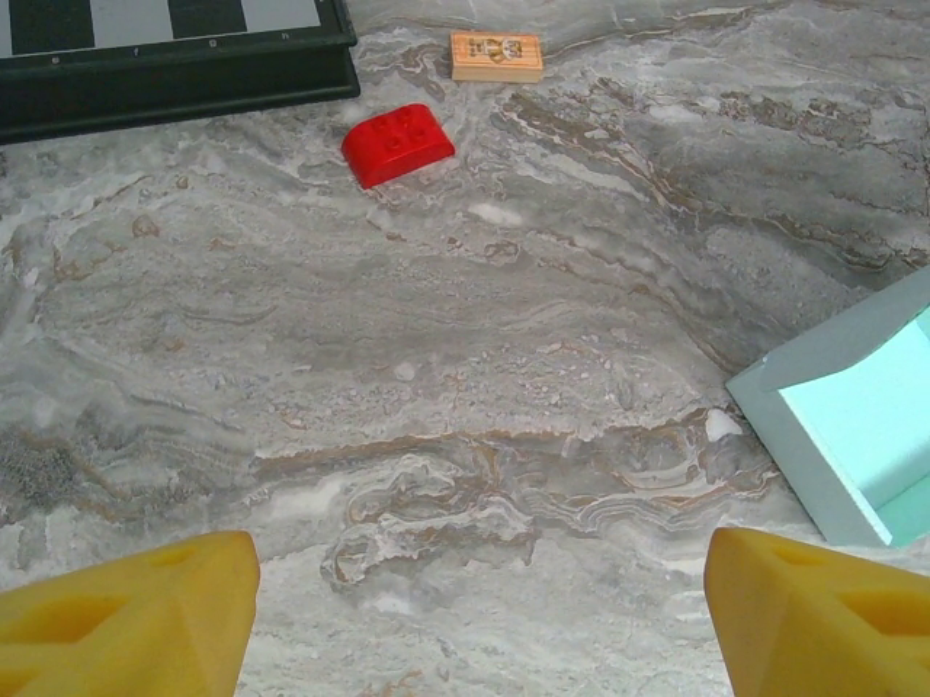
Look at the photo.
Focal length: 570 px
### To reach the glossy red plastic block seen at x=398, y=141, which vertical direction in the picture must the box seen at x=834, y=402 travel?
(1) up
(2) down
1

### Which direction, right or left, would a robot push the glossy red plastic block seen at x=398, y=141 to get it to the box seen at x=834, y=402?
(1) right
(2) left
1

